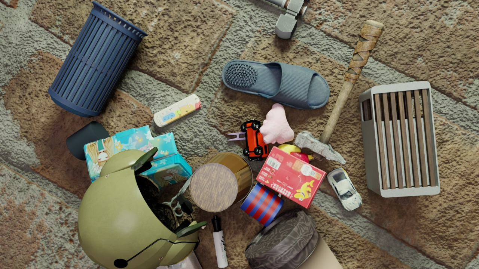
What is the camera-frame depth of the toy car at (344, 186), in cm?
80.4
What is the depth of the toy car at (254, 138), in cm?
82.0
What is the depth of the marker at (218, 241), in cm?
84.5
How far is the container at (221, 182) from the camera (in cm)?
77.2
